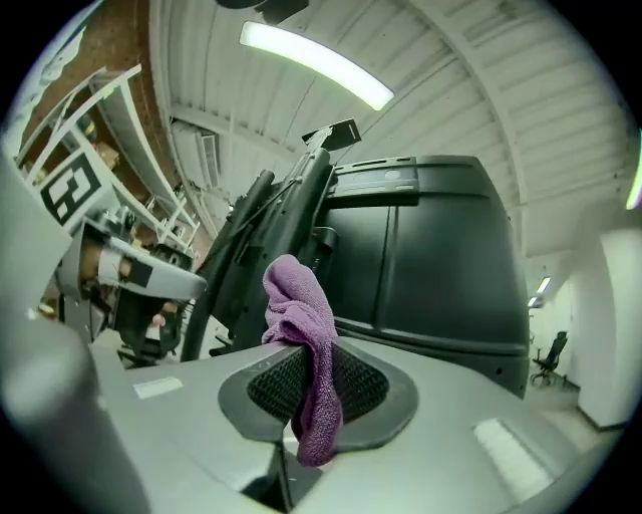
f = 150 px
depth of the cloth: 4 in.
